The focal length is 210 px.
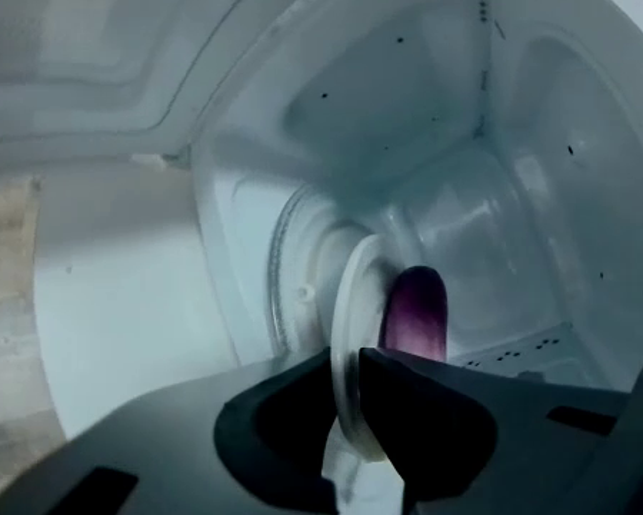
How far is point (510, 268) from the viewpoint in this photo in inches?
7.89

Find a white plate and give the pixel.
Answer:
[349,293]

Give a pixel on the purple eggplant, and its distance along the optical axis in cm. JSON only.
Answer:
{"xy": [417, 311], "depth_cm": 12.6}

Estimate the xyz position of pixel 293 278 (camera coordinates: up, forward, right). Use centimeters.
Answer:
(-1.3, 13.1, -1.7)

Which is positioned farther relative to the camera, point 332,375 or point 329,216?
point 329,216

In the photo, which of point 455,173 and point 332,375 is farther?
point 455,173

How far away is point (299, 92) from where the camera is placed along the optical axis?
0.10m

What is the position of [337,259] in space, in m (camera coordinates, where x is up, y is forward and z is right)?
(-0.002, 0.162, 0.012)

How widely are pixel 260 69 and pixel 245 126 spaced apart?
0.123 ft

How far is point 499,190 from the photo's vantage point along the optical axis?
7.65 inches

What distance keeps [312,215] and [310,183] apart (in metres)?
0.03

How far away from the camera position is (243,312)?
0.11 meters

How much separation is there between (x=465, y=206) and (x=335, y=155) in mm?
175

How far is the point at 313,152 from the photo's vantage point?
6.03 inches

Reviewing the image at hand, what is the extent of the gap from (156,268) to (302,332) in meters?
0.09

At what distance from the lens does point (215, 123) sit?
4.19 inches

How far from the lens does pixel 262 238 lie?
12.5cm

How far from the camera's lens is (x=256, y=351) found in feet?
0.38

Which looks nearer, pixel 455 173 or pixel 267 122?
pixel 267 122
